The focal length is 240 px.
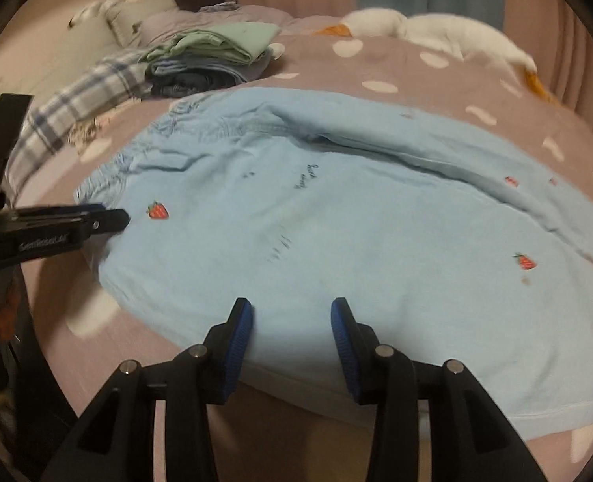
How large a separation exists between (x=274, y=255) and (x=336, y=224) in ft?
0.139

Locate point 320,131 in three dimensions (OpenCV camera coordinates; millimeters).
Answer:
(21, -95, 195)

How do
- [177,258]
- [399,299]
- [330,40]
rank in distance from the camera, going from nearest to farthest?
[399,299] < [177,258] < [330,40]

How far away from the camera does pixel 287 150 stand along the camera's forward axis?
19.6cm

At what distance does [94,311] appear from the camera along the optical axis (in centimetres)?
12.3

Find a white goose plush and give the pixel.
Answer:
(443, 30)

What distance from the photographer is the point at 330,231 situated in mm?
144

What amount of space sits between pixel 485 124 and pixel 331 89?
278 millimetres

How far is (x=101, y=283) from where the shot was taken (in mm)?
135

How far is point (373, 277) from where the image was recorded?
125 mm

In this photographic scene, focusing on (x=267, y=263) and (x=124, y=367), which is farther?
(x=267, y=263)

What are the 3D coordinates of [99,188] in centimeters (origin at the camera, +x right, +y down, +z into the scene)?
(-21.0, -5.7, 19.0)

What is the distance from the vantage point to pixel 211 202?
6.62 inches

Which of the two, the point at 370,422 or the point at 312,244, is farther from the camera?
the point at 312,244

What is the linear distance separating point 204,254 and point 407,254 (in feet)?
0.398

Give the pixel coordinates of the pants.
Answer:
(332,223)

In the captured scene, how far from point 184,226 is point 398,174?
162 mm

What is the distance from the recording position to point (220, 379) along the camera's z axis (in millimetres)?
67

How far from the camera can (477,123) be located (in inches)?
11.21
